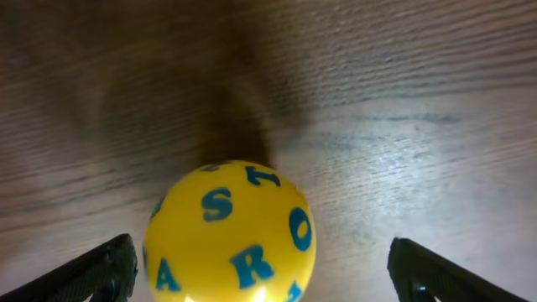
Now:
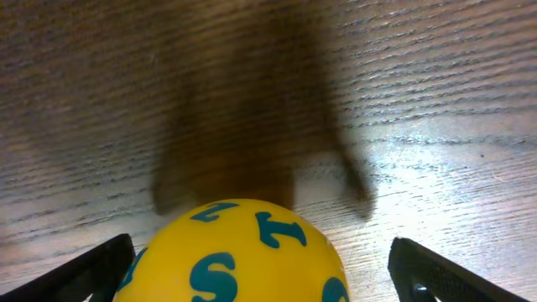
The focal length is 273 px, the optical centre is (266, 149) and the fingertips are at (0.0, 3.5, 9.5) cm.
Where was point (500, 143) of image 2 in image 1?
[429, 119]
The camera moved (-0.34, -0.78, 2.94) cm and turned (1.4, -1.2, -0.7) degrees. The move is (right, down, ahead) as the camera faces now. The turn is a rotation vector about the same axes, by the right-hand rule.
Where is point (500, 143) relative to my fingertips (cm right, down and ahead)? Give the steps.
In image 1: (429, 119)
Lens distortion: small
Without the rotation = (429, 119) rotated by (-1.4, 1.2, 0.7) degrees = (437, 127)
Disparity in x = 437 - 500 = -63 px
Pixels from centre = 437 - 266 = 171 px
Depth = (focal length * move right - pixels from centre * move ahead) / disparity = (273 * (-0.34) - 171 * 2.94) / (-63) = (-92.82 - 502.74) / (-63) = -595.56 / (-63) = 9.5 cm
Right of the camera = (x - centre x) * depth / focal length = (500 - 266) * 9.5 / 273 = 8.1 cm
Down from the camera = (y - centre y) * depth / focal length = (143 - 149) * 9.5 / 273 = -0.2 cm
From the fingertips = (right, down, depth) - fingertips = (8.1, -0.2, 9.5) - (0.0, 3.5, 9.5) = (8.1, -3.7, 0.0) cm
Between the fingers? no
